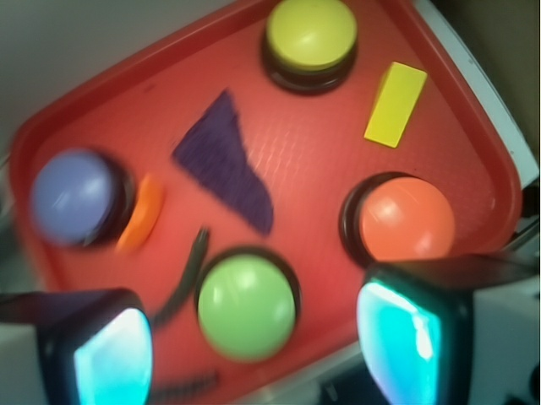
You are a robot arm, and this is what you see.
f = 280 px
Distance of the purple cloth at pixel (226,160) from the lens? Give it in inches. Leave out the unit.
=> 9.5
Which is nearest the camera out of pixel (339,51) and pixel (150,47)?
=> pixel (339,51)
how far away is pixel (125,17) from pixel (294,120)
Give it in inches. Leave out the unit.
=> 7.3
What's the distance from my viewpoint to pixel (294,120)? Give it in inches. Leave out the unit.
=> 9.7
